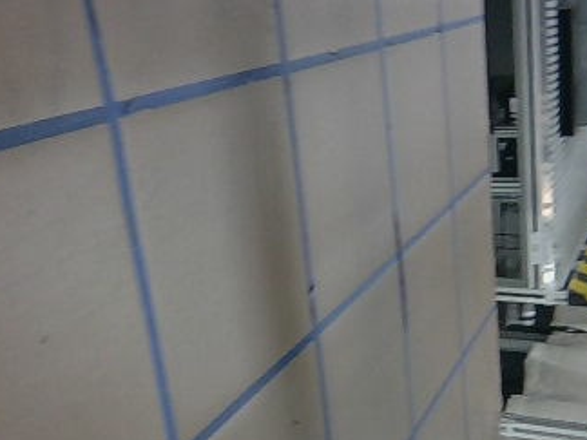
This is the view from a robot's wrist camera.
Q: Is pixel 238,363 less than 27 cm out from the lens?
A: no
Q: quick q: pixel 406,263 farther from cam than pixel 263,277?
A: yes
Q: Let me know the depth of pixel 238,20. [cm] Round it.
A: 64 cm
